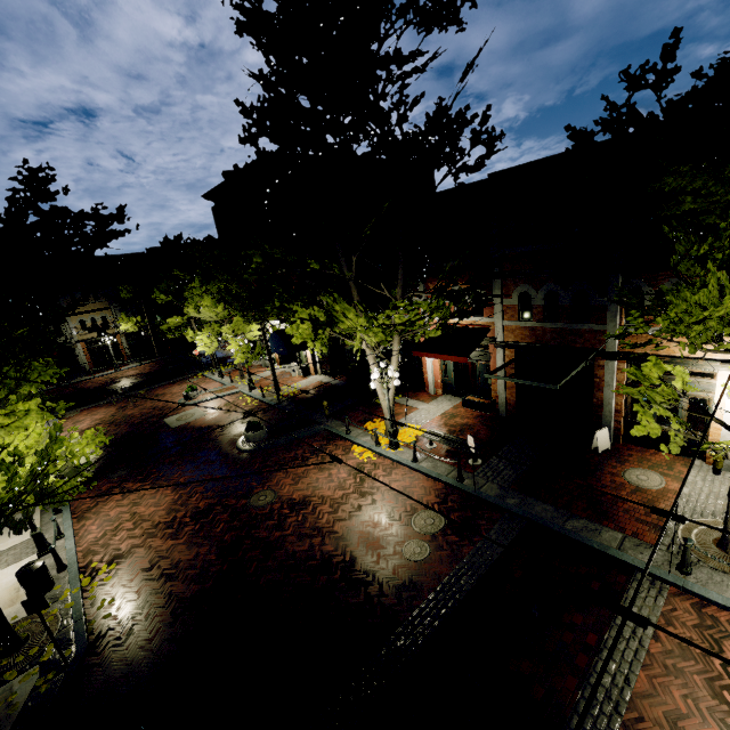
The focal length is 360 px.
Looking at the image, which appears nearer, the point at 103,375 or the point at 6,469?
the point at 6,469

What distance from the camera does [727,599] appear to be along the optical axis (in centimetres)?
735

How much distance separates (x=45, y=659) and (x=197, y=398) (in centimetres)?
1761

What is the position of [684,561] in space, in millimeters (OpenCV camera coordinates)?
(6965, 4283, 7945)

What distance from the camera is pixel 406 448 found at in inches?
576

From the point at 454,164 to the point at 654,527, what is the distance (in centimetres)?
1126

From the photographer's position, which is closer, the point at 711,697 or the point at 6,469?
the point at 711,697

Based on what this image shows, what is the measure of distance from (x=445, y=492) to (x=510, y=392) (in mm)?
5923

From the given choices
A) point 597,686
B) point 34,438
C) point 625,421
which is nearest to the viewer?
point 597,686

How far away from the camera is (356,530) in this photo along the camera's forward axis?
430 inches

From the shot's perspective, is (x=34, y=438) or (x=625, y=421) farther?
(x=625, y=421)

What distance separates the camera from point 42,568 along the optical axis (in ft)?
33.3

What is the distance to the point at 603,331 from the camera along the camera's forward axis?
12.3m

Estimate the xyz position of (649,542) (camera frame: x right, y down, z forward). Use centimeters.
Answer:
(696, 434, 892)

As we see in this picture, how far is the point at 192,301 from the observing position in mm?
25250

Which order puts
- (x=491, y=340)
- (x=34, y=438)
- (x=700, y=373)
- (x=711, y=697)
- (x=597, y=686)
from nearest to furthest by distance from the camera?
1. (x=597, y=686)
2. (x=711, y=697)
3. (x=34, y=438)
4. (x=700, y=373)
5. (x=491, y=340)

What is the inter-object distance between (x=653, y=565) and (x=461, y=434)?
7.50m

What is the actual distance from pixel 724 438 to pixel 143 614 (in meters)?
16.6

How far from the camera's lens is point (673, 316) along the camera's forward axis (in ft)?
20.7

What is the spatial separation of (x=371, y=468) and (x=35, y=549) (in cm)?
1152

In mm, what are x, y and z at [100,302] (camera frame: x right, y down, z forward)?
(-28802, -6781, 39812)

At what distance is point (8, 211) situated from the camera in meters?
7.45

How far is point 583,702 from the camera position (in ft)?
20.5
